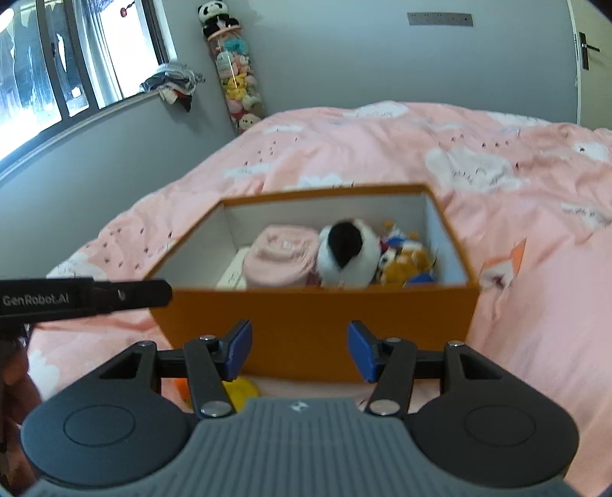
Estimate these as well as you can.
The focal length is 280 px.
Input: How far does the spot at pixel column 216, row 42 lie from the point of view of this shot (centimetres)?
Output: 161.0 cm
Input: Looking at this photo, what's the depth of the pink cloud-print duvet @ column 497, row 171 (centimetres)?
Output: 44.5 cm
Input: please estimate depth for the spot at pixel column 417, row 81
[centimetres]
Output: 147.8 cm
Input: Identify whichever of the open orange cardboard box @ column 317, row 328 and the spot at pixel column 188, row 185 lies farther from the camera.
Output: the spot at pixel column 188, row 185
